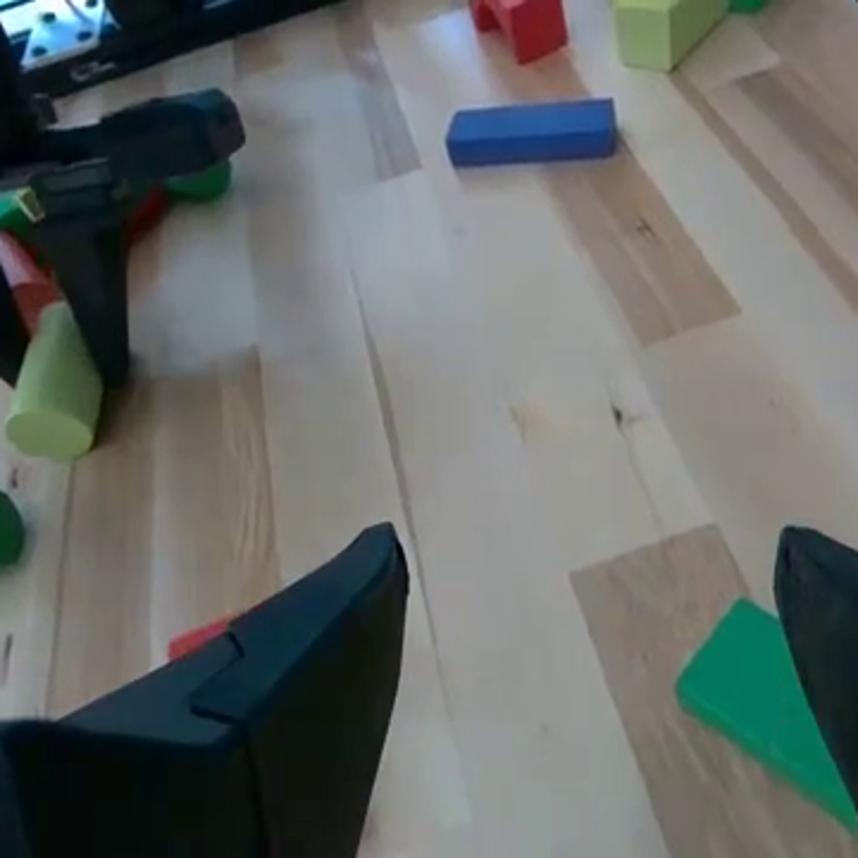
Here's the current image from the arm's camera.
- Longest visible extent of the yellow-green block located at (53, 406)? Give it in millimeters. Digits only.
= 52
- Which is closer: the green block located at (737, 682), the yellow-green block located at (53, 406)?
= green block
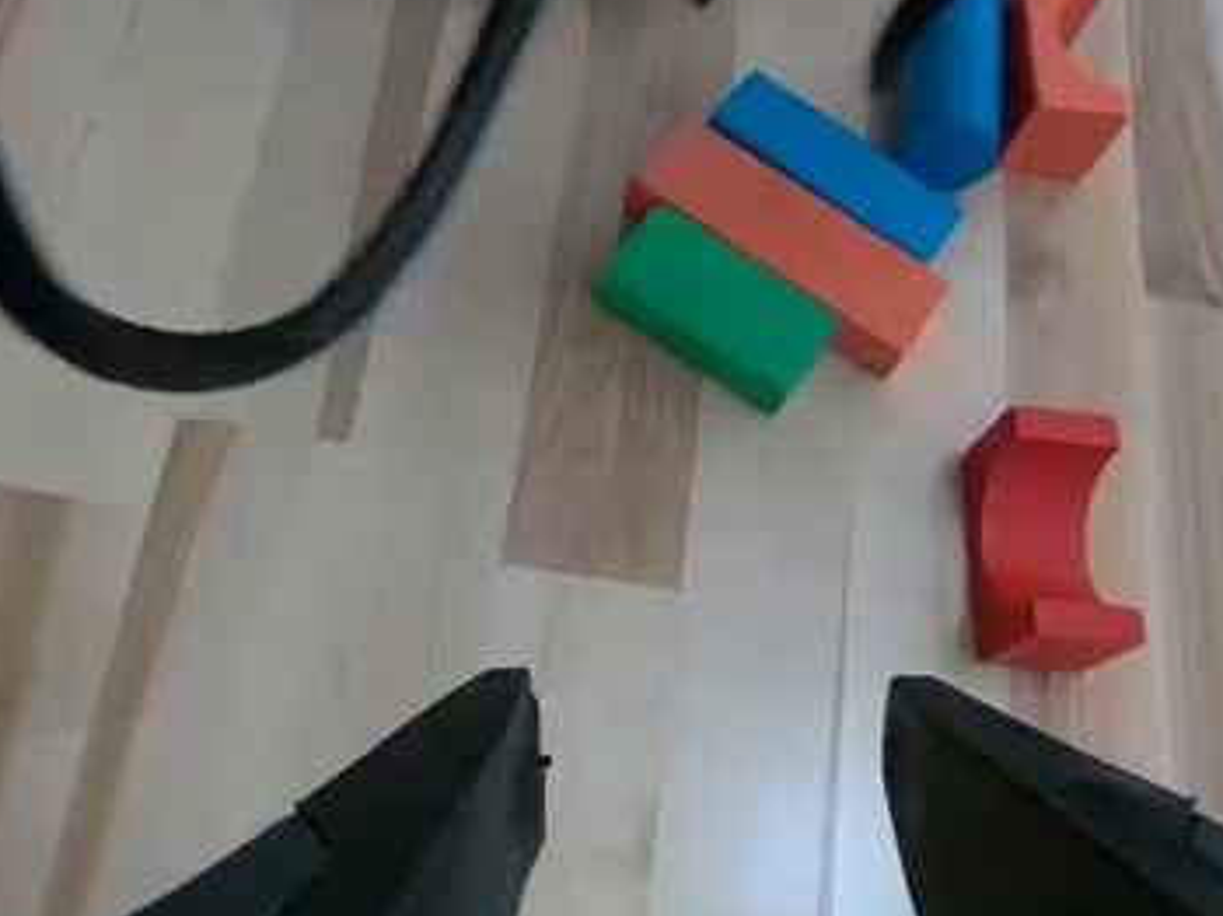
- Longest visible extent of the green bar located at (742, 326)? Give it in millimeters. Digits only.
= 59
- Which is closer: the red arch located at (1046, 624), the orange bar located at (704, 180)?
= red arch
